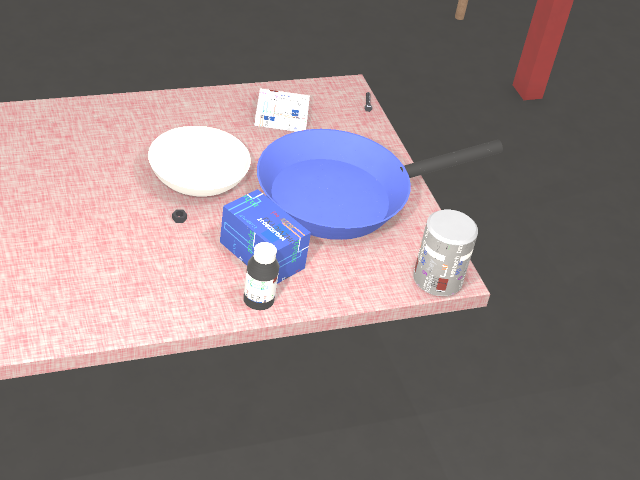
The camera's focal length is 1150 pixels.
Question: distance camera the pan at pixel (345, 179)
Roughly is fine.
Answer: Roughly 6 ft

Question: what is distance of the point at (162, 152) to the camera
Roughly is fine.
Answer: Roughly 6 ft

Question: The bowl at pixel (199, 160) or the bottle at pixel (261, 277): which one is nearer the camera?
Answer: The bottle

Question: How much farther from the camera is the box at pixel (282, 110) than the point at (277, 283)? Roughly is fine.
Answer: Roughly 1 ft

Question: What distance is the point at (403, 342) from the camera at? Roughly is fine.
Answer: Roughly 8 ft

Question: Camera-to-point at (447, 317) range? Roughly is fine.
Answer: Roughly 8 ft

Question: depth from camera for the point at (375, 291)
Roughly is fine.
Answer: Roughly 5 ft

